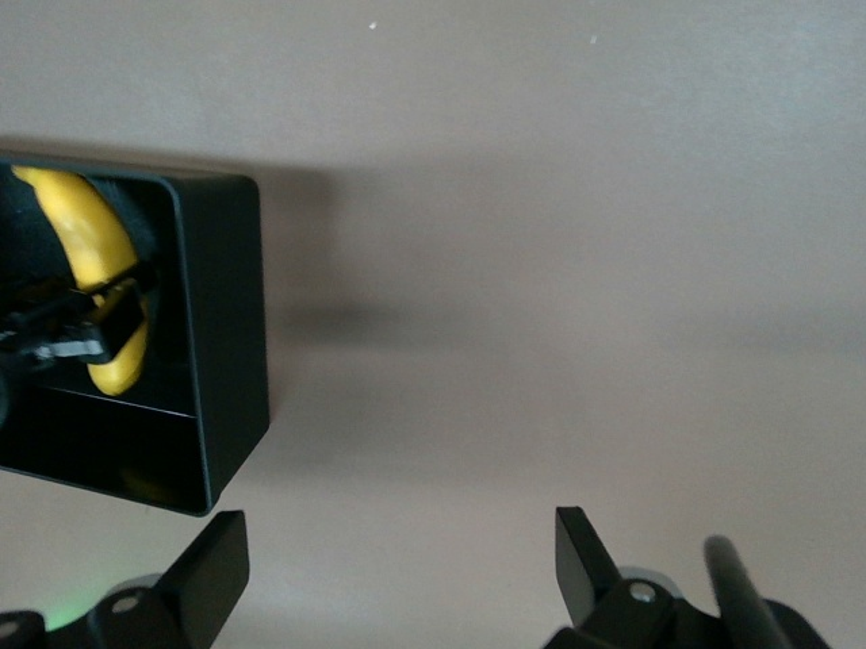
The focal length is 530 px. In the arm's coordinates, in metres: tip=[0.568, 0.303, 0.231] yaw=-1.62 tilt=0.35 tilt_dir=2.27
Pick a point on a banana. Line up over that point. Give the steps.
Banana: pixel (95, 271)
Going straight down, the gripper lands at: (500, 301)
Error right in the picture: about -0.271 m
Error up in the picture: about 0.028 m
Picture right, in the arm's axes = (cos(yaw), sin(yaw)) = (cos(-1.62), sin(-1.62)) = (-0.049, -0.999)
Picture up, in the arm's axes = (-sin(yaw), cos(yaw)) = (0.999, -0.049)
Move = error right * picture right + error up * picture up = -0.271 * (-0.049, -0.999) + 0.028 * (0.999, -0.049) = (0.041, 0.269) m
New position = tip + move = (0.568, 0.303) + (0.041, 0.269) = (0.609, 0.572) m
Length of the move = sqrt(0.041^2 + 0.269^2) = 0.272 m
Lined up already (within 0.02 m)? 0.272 >= 0.02, so no
